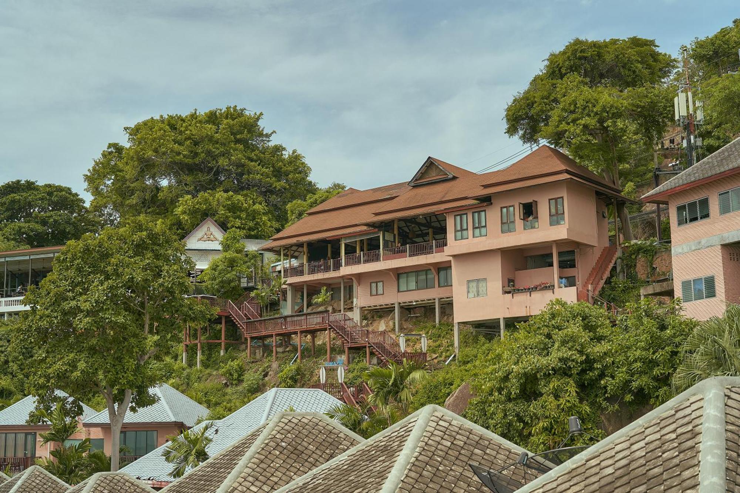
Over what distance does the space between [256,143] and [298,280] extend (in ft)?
74.9

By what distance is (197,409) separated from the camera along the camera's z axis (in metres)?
37.7

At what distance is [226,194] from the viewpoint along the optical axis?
58688 mm

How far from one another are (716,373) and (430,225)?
25012 mm

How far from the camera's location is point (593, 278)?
36.9 metres

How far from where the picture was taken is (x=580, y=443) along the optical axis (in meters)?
21.3

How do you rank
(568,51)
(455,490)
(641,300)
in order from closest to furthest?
1. (455,490)
2. (641,300)
3. (568,51)

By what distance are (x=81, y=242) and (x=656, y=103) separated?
26.4m

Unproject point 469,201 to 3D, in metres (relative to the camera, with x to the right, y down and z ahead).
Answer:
(4.59, -2.08, 40.66)

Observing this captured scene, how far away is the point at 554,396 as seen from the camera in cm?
2397

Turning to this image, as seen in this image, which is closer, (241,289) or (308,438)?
(308,438)

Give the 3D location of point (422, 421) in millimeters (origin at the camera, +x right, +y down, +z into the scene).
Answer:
(711, 2366, 11906)

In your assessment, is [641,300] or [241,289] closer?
[641,300]

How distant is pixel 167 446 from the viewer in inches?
1101

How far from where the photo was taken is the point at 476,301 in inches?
1508

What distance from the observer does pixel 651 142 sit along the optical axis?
4312 centimetres

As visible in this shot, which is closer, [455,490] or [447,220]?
[455,490]

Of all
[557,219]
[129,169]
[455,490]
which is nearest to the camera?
[455,490]

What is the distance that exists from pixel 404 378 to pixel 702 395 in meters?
18.4

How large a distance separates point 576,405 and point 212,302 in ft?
94.4

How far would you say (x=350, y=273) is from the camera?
4450 centimetres

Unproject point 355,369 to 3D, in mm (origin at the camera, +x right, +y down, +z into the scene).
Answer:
(-636, 5502, 39406)

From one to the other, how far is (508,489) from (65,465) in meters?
21.9
